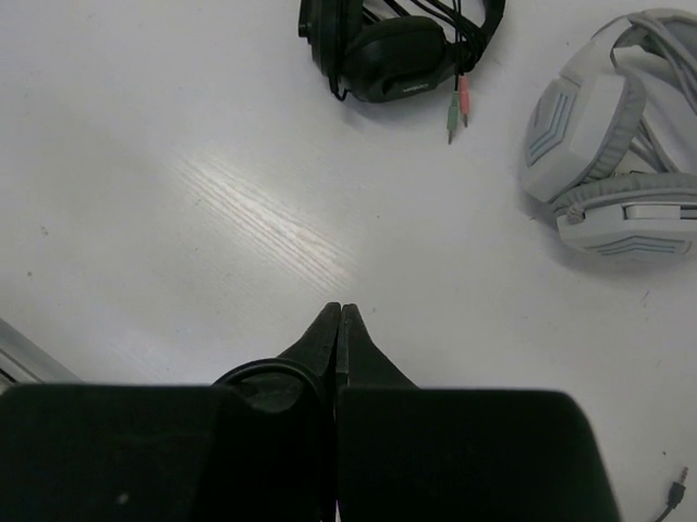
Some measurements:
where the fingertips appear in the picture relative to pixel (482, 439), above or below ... above
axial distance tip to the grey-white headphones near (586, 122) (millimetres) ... 178
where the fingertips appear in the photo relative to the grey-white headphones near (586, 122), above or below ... below
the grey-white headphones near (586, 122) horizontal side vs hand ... right
